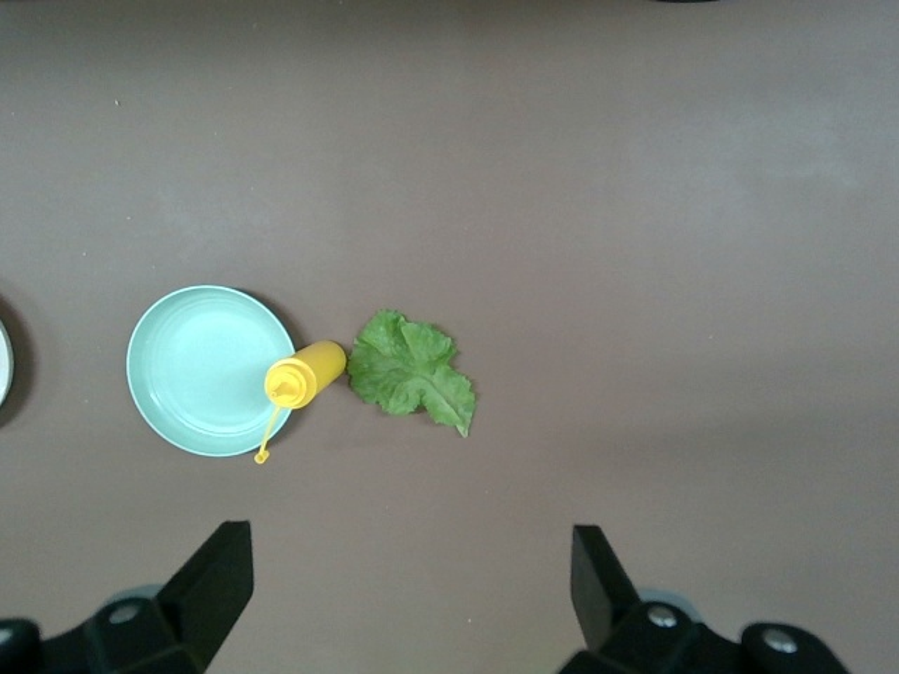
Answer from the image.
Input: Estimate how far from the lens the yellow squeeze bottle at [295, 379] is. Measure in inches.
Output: 19.0 inches
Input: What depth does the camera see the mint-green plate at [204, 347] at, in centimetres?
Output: 62.9 centimetres
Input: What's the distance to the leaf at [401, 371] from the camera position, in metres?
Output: 0.624 metres
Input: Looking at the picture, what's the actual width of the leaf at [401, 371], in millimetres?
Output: 142 millimetres
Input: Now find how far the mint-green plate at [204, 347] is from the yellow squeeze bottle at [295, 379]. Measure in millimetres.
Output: 212 millimetres
